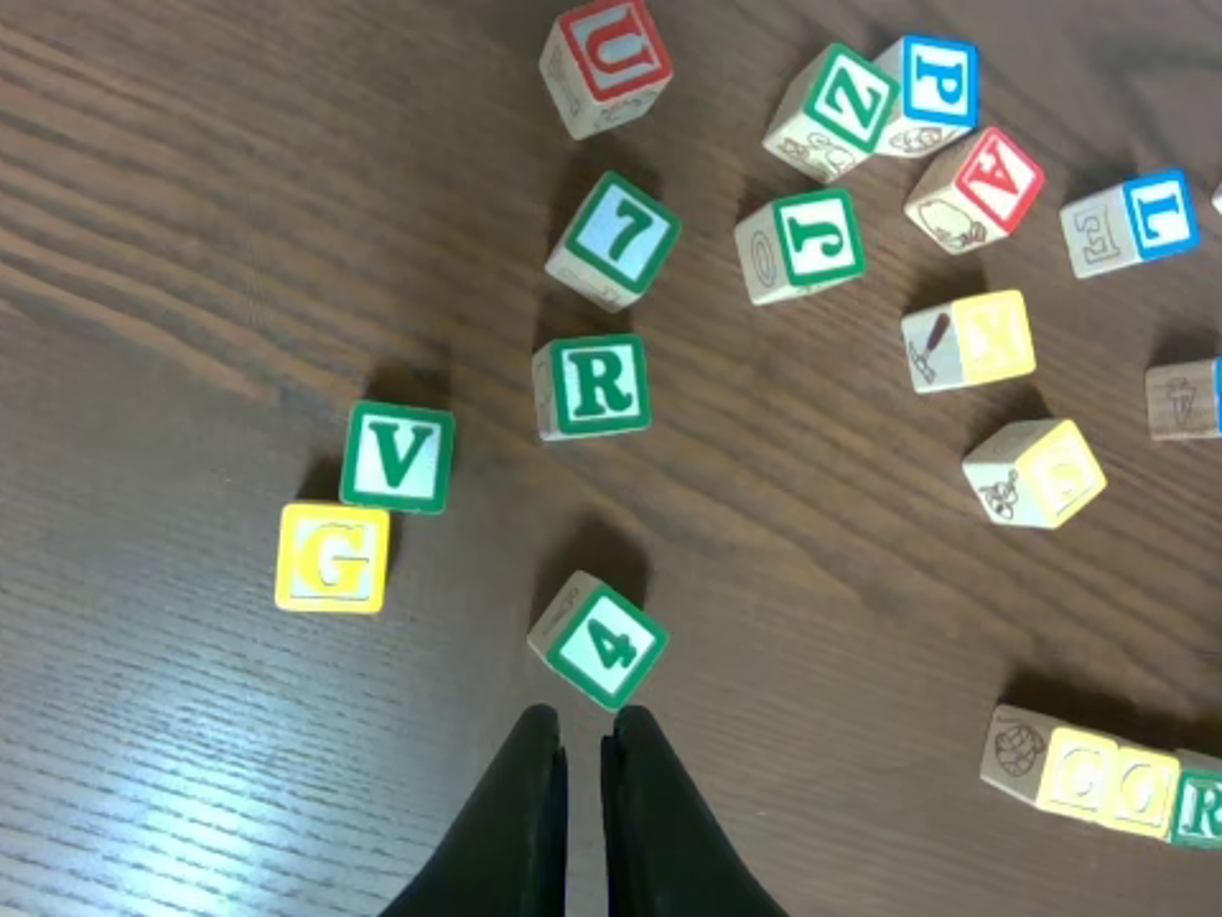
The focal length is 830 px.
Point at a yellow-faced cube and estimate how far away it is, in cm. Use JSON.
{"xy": [332, 536], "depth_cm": 23.7}
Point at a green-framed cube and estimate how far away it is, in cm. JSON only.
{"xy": [400, 436], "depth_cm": 24.3}
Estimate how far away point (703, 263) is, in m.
0.298
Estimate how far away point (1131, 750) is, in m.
0.302
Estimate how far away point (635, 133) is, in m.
0.293
